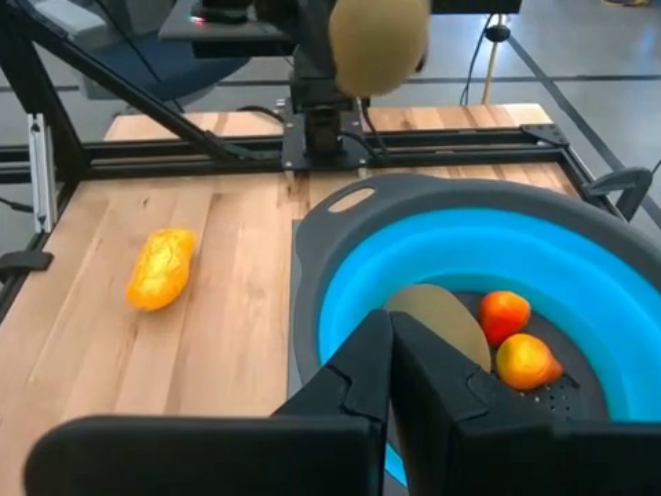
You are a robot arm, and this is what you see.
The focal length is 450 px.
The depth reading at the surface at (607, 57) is 294.5 cm.
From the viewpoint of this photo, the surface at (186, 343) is 46.5 cm away.
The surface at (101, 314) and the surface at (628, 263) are 49.1 cm apart.
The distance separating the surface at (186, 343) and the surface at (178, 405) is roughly 6.7 cm.
